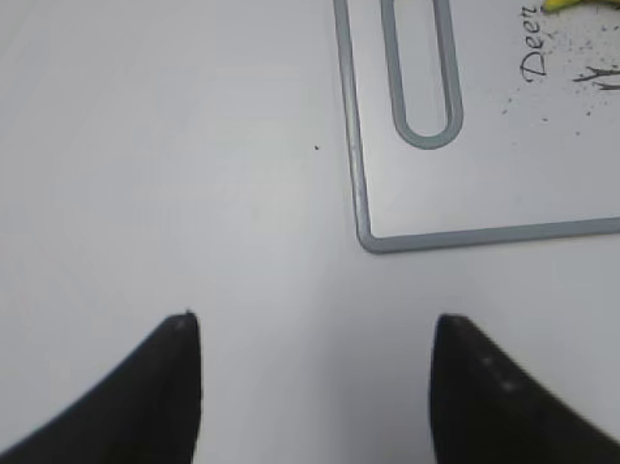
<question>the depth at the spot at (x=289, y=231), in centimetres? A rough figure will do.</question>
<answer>38 centimetres</answer>
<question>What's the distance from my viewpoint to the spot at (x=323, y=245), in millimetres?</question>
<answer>375 millimetres</answer>
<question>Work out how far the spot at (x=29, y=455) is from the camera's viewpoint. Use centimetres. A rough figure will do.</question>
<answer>7 centimetres</answer>
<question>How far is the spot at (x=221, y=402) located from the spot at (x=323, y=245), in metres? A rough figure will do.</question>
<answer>0.11 metres</answer>
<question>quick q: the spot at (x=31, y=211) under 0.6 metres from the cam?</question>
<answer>yep</answer>
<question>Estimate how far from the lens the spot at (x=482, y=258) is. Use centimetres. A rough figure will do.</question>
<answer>37 centimetres</answer>
